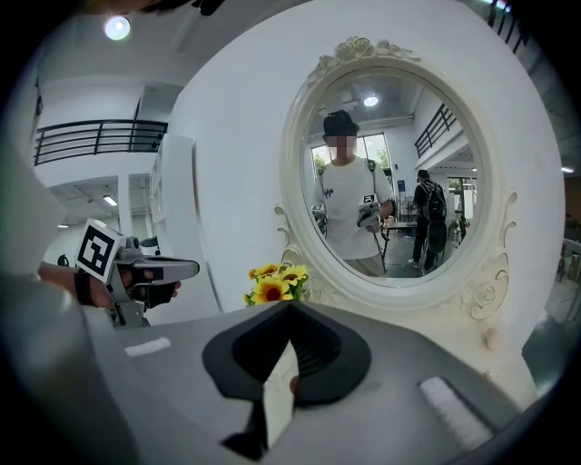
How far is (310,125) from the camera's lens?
31.2 cm

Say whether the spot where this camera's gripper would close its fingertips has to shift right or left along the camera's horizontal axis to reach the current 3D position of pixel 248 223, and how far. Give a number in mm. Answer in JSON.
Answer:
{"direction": "left", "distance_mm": 174}

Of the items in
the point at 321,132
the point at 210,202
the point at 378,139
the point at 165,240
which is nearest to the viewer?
the point at 378,139

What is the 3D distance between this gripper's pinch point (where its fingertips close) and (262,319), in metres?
0.030

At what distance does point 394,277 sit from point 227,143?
831 mm

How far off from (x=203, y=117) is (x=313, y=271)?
1239 millimetres

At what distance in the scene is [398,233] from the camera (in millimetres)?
279

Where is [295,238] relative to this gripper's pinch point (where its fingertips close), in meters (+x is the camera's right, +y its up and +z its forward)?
(0.019, 0.036, 0.266)

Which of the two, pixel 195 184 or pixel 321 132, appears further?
pixel 195 184

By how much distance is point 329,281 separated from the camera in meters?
0.333

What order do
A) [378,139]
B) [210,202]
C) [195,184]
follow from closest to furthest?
[378,139]
[210,202]
[195,184]

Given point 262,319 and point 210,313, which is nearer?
point 262,319

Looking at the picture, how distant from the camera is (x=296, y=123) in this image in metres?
0.301

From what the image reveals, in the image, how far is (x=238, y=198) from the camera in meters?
0.582

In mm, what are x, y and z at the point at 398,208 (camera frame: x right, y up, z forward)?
(251, 56, 271)

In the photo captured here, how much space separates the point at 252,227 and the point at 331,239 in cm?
33.1

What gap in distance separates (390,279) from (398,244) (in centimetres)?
9.2

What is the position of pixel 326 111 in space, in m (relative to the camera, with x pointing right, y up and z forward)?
(0.093, 0.320, 0.287)

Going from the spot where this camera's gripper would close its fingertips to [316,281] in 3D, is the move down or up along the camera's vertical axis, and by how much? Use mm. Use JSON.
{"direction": "down", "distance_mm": 85}

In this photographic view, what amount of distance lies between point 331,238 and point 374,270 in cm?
14.0

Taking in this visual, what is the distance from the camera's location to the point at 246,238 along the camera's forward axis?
60.4cm

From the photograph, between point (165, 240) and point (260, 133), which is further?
point (165, 240)

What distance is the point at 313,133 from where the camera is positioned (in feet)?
1.050

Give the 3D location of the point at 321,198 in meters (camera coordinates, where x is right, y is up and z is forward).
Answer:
(0.082, 0.090, 0.353)

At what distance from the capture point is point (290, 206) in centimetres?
35.4

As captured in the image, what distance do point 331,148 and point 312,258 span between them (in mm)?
291

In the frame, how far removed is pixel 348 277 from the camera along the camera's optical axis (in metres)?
0.309
